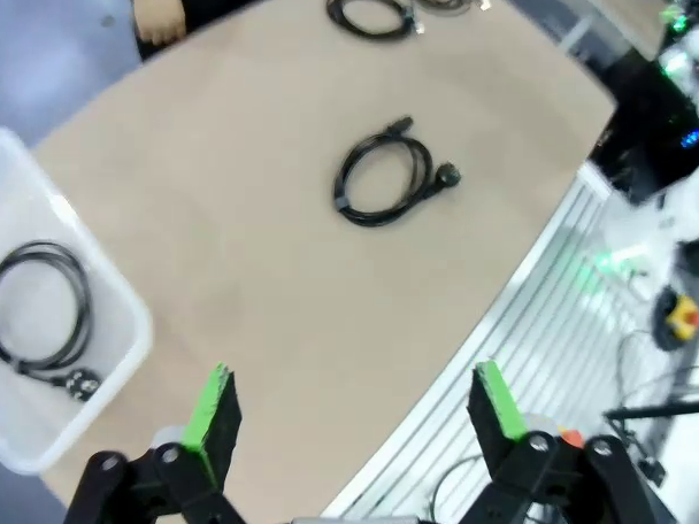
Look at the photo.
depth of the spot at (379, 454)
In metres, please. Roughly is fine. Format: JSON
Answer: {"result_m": 0.59}
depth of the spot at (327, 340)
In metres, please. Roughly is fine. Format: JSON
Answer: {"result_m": 0.47}
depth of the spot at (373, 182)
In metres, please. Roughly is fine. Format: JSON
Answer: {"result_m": 0.55}
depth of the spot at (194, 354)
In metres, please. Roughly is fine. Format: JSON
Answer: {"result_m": 0.43}
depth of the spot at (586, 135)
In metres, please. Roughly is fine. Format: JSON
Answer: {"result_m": 0.70}
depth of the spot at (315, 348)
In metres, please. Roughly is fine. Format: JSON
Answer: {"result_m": 0.47}
